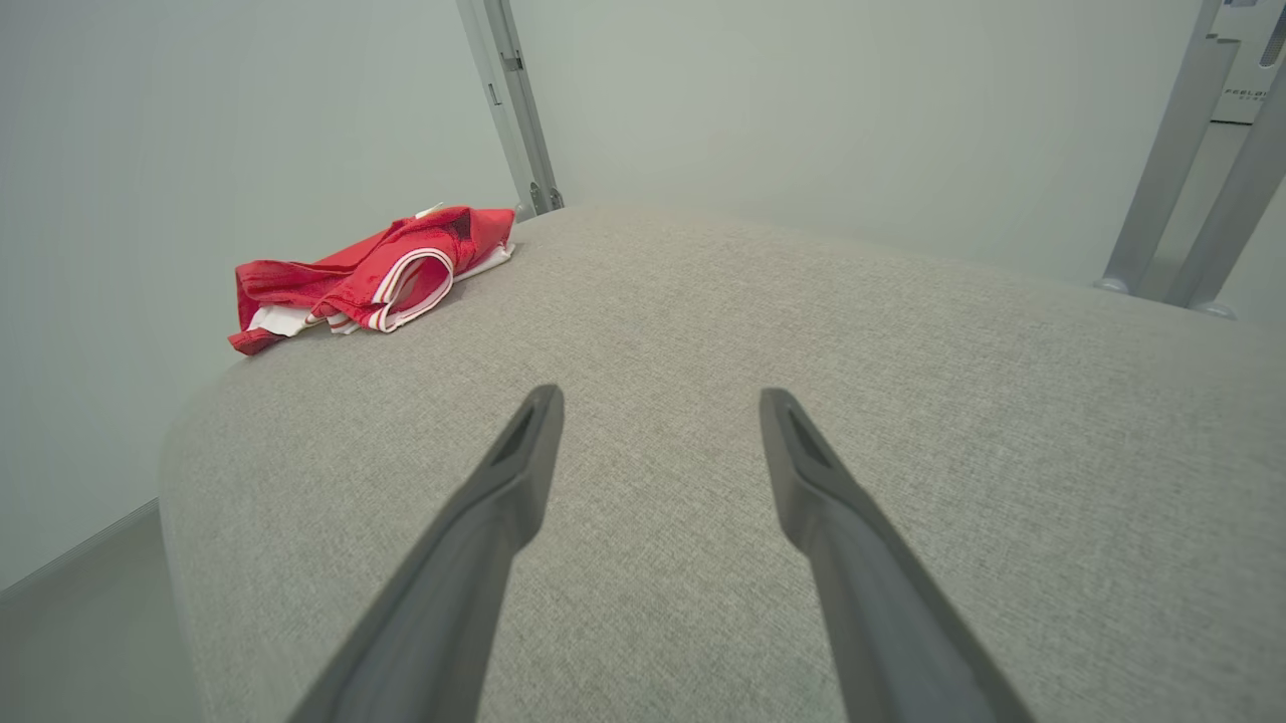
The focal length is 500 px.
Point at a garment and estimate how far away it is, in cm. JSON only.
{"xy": [372, 270], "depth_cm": 40.1}
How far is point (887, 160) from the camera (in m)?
0.607
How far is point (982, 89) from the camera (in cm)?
50.7
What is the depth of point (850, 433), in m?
0.221
